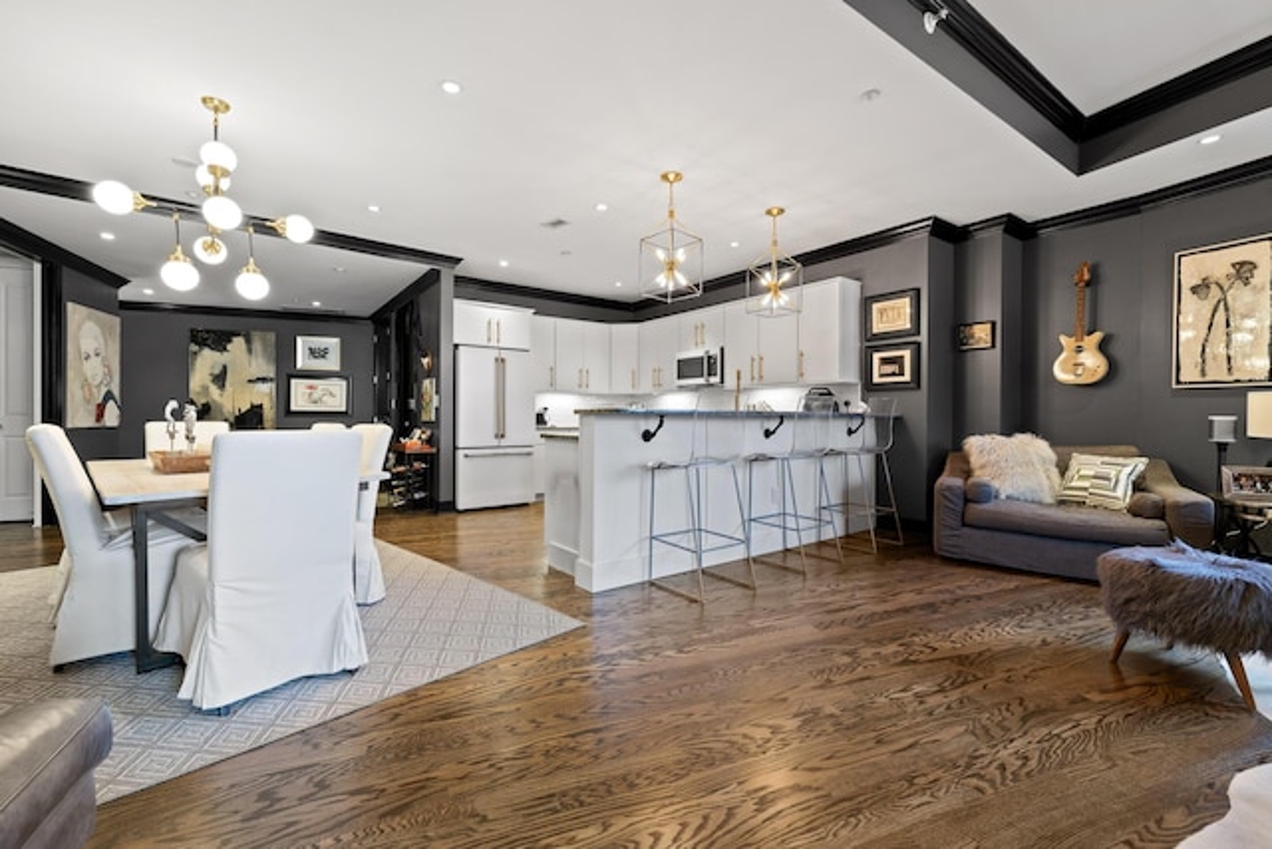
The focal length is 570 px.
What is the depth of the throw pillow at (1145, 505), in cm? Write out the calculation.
Edges: (1127, 508), (1164, 508)
True size: about 22.6 cm
Size in the image = 1164 - 1127 = 37 px
Distance from the camera = focal length * true size / size in the image = 570 * 22.6 / 37 = 348.2 cm
